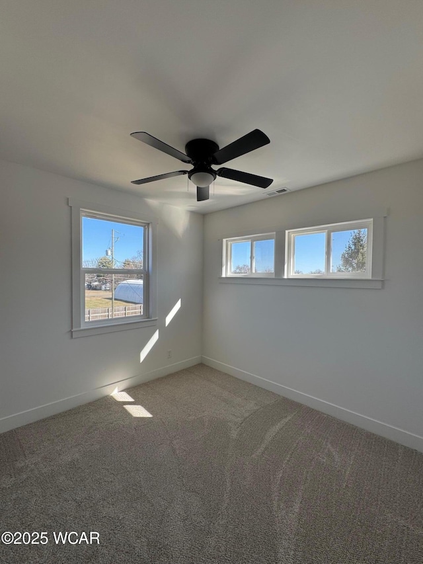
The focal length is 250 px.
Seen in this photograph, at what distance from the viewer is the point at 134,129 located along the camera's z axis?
1758mm

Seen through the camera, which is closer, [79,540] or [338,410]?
[79,540]

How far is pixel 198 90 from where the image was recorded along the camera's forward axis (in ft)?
4.57

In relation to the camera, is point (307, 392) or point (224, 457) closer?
point (224, 457)

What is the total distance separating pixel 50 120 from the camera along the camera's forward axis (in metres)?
1.68

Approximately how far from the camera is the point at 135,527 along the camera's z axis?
1.49 meters

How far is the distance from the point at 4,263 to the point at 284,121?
2682 mm

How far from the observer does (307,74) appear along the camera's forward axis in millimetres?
1281

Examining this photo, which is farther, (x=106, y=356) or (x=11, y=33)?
(x=106, y=356)

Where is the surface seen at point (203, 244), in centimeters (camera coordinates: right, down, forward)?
(-13, -64, 420)

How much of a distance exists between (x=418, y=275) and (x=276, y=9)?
88.3 inches

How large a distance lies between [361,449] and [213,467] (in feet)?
4.39

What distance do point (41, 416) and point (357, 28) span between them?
3753 millimetres

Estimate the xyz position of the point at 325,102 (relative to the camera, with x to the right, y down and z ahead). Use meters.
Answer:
(0.69, -1.08, 1.49)

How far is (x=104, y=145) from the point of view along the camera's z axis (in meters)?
1.98

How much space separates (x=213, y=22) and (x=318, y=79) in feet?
2.06

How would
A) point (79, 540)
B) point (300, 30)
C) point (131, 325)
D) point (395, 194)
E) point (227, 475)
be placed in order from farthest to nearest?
point (131, 325), point (395, 194), point (227, 475), point (79, 540), point (300, 30)

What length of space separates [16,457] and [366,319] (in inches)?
133

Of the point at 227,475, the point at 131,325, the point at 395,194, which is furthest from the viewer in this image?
the point at 131,325

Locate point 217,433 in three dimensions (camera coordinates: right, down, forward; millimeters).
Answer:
(54, 1459, 2379)

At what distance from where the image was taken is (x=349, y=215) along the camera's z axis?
2598 millimetres

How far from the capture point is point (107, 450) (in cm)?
212

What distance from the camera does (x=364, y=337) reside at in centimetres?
251
